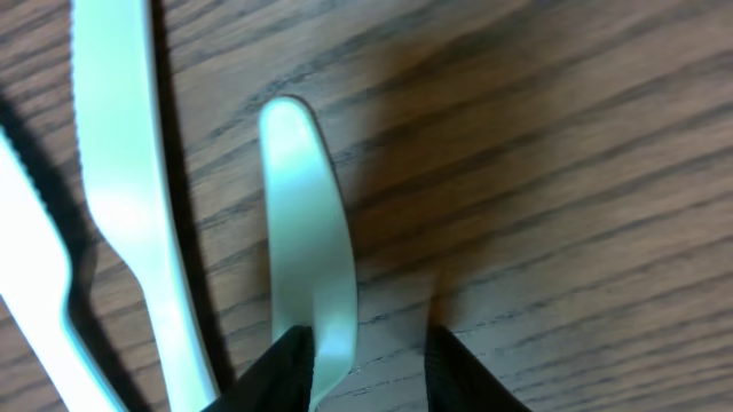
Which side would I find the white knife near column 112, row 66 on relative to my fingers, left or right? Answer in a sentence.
Compared with the jaws, the white knife near column 112, row 66 is off to the left.
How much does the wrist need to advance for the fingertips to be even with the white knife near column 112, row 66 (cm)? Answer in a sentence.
Counting only the direction the gripper points, the white knife near column 112, row 66 is ahead of the jaw tips by 1.0 cm.
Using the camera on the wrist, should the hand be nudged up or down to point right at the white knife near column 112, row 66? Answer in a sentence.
To point straight at the white knife near column 112, row 66, the robot's hand shifts in its camera picture up.
